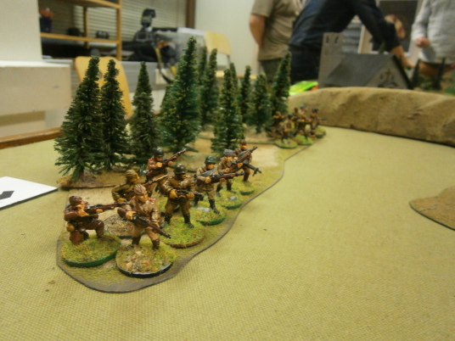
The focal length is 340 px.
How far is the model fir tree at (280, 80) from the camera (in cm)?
41.9
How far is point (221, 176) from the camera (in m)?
0.199
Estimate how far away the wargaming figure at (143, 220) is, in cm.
14.9
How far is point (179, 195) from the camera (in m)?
0.170
